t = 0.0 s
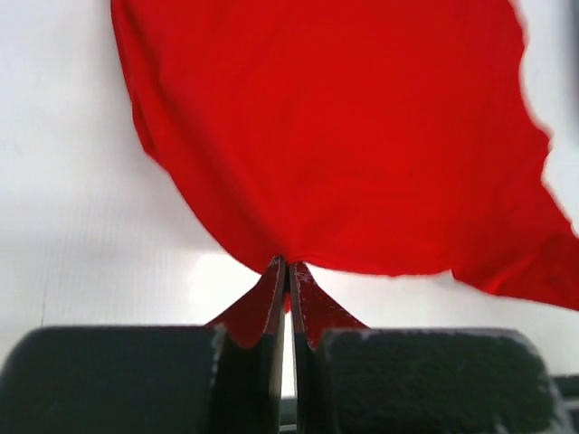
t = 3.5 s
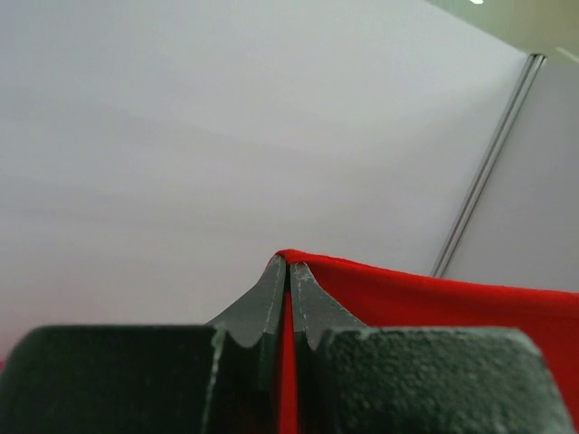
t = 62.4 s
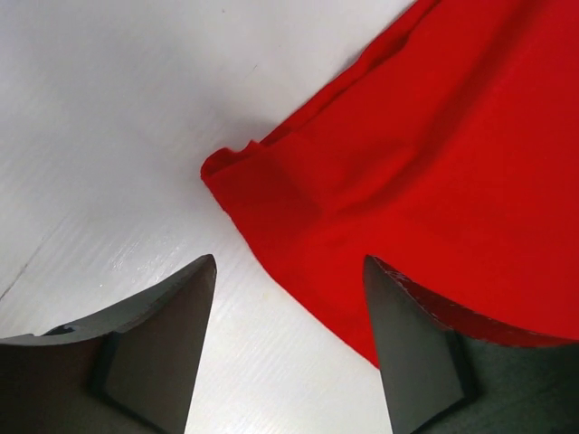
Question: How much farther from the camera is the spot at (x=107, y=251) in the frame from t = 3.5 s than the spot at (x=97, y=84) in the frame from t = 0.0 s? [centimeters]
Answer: 37.7 centimetres

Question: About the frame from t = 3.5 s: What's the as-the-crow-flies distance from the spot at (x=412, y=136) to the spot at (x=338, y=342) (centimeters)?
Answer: Approximately 91.1 centimetres

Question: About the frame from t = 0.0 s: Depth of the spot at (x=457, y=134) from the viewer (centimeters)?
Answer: Approximately 42.2 centimetres

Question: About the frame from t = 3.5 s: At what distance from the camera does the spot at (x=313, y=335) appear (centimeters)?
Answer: Approximately 7.0 centimetres

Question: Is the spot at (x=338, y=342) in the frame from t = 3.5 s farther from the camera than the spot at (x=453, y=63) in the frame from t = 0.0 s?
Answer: No

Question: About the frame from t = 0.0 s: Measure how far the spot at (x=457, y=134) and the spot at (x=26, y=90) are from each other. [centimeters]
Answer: Approximately 44.3 centimetres

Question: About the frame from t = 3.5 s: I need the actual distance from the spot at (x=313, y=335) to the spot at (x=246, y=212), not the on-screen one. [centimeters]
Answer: Approximately 71.9 centimetres

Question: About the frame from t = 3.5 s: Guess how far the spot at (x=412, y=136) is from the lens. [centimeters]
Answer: Approximately 86.6 centimetres

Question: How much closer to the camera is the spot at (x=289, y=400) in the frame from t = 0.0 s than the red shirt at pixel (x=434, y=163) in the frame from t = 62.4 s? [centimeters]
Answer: 11.0 centimetres

